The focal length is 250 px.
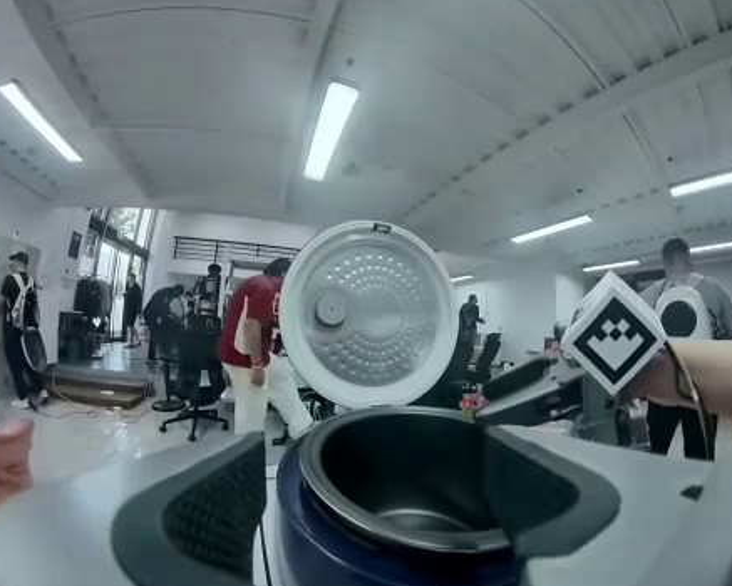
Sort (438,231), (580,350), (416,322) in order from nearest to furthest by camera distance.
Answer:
(580,350)
(416,322)
(438,231)

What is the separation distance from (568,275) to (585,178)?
10.105 ft

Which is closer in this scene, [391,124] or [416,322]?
[416,322]

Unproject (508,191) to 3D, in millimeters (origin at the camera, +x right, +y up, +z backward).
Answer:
(1816, 1342, -2908)

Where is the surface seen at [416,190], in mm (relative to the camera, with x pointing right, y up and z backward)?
(638, 1348, -3159)

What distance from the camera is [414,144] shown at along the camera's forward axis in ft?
7.514

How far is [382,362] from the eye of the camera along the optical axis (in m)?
0.353

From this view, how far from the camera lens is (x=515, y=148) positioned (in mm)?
2105

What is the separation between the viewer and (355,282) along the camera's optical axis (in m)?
0.358

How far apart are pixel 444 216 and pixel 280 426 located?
3653mm

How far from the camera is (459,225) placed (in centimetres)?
408.5

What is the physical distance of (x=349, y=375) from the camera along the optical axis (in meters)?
0.331

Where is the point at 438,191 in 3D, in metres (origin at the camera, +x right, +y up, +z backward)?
(0.927, 1.341, -3.151)

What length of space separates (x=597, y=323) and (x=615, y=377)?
0.047 meters

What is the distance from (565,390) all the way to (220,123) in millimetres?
2809

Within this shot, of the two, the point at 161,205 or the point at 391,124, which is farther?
the point at 161,205

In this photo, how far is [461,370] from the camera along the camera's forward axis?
2.063m

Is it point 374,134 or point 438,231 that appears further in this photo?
point 438,231

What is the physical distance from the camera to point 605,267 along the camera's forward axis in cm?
417.5

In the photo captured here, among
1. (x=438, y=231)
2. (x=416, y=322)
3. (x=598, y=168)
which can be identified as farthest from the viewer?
(x=438, y=231)

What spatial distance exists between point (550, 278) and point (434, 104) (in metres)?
4.450

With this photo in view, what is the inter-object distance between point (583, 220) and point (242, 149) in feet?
13.202

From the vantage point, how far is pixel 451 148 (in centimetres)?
228.3
